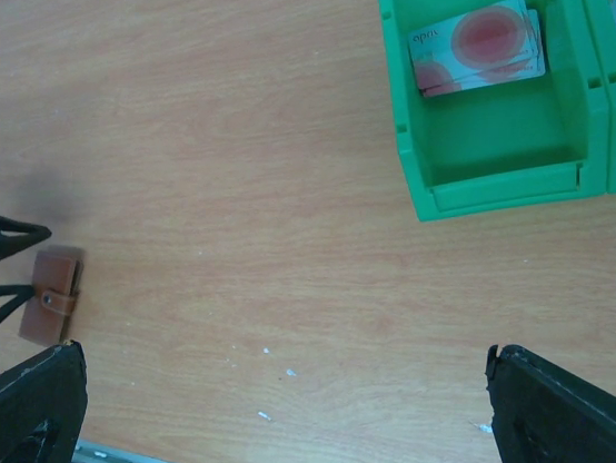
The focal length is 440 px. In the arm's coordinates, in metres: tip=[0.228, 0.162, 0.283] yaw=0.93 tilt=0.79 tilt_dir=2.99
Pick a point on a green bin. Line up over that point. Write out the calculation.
Green bin: at (516, 144)
Going straight down, the gripper lands at: (438, 331)
Error right in the picture ≈ 0.068 m
Error up in the picture ≈ 0.142 m
Picture right, in the arm's axes = (cos(yaw), sin(yaw)) = (cos(0.93), sin(0.93)) = (0.598, 0.802)
Picture up, in the arm's axes = (-sin(yaw), cos(yaw)) = (-0.802, 0.598)
Move = error right · picture right + error up · picture up = 0.068 · (0.598, 0.802) + 0.142 · (-0.802, 0.598) = (-0.073, 0.139) m
Target = tip + move = (0.228, 0.162) + (-0.073, 0.139) = (0.155, 0.301) m
Distance to move = √((-0.073)² + 0.139²) = 0.157 m
Lined up already (within 0.02 m)? 0.157 ≥ 0.02, so no
